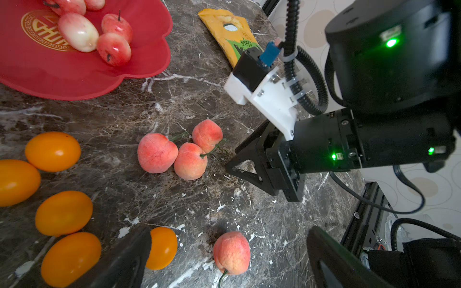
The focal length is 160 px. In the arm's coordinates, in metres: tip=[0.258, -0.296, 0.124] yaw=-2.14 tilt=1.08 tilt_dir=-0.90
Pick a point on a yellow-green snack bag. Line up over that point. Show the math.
Yellow-green snack bag: at (230, 32)
Going straight down, the gripper lands at: (175, 239)
Error right in the image ≈ 0.055 m
Error up in the image ≈ 0.389 m
Image right, in the arm's axes = (cos(yaw), sin(yaw)) = (cos(-2.14), sin(-2.14)) = (-0.539, -0.842)
Image up, in the arm's axes = (-sin(yaw), cos(yaw)) = (0.842, -0.539)
Move = error right · image right + error up · image up = 0.055 · (-0.539, -0.842) + 0.389 · (0.842, -0.539) = (0.298, -0.256) m
Target = tip + move = (0.258, -0.296) + (0.298, -0.256) = (0.556, -0.552) m
Distance to move = √(0.298² + (-0.256)²) = 0.393 m
Already lined up (within 0.02 m)? 0.393 ≥ 0.02, so no
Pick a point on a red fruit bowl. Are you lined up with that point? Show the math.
Red fruit bowl: at (75, 75)
Going straight down, the gripper lands at: (175, 239)
Error right in the image ≈ -0.144 m
Error up in the image ≈ 0.157 m
Image right, in the arm's axes = (cos(yaw), sin(yaw)) = (cos(-2.14), sin(-2.14)) = (-0.539, -0.842)
Image up, in the arm's axes = (-sin(yaw), cos(yaw)) = (0.842, -0.539)
Move = error right · image right + error up · image up = -0.144 · (-0.539, -0.842) + 0.157 · (0.842, -0.539) = (0.210, 0.037) m
Target = tip + move = (0.258, -0.296) + (0.210, 0.037) = (0.468, -0.259) m
Distance to move = √(0.210² + 0.037²) = 0.213 m
Lined up (within 0.02 m)? 0.213 ≥ 0.02, so no
